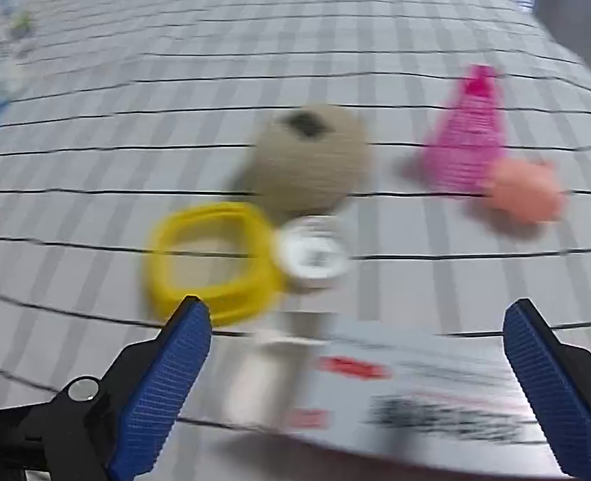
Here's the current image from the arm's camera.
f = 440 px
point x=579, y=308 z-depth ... 19 cm.
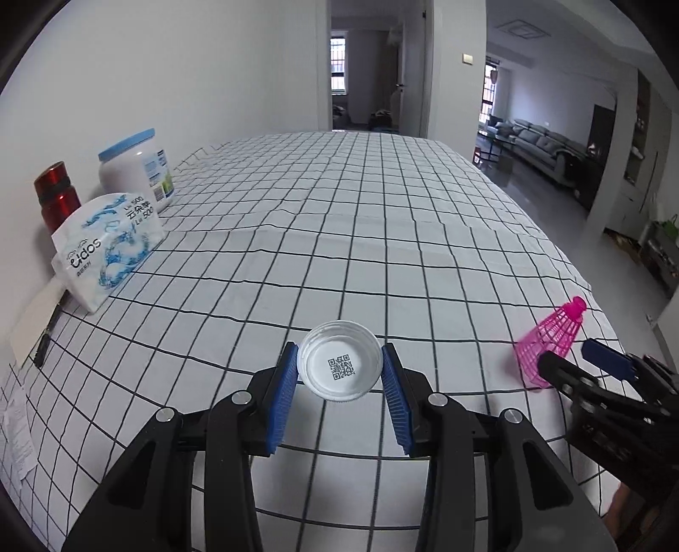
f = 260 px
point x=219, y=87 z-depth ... 70 cm.
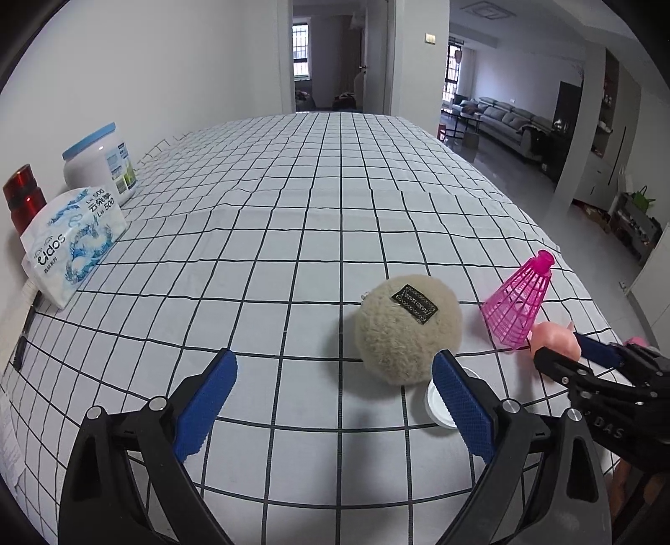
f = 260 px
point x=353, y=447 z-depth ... 12 cm.
